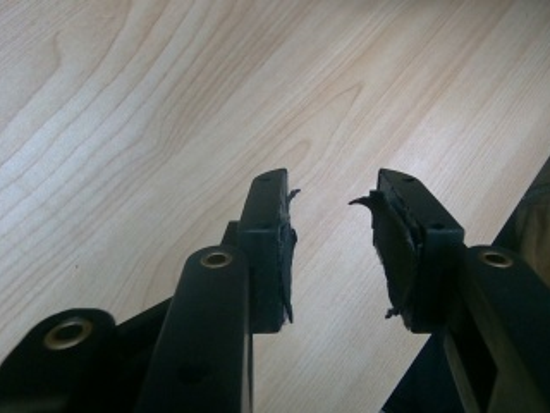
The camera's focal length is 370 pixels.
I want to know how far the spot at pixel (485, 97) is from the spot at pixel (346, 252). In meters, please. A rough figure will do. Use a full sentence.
A straight line from the spot at pixel (485, 97) to the spot at pixel (346, 252) would be 0.14 m long.

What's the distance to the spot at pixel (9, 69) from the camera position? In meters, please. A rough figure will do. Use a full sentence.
From the lens, the spot at pixel (9, 69) is about 0.19 m away.

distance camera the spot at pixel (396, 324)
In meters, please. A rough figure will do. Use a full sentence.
The range from the camera to the spot at pixel (396, 324) is 0.21 m.

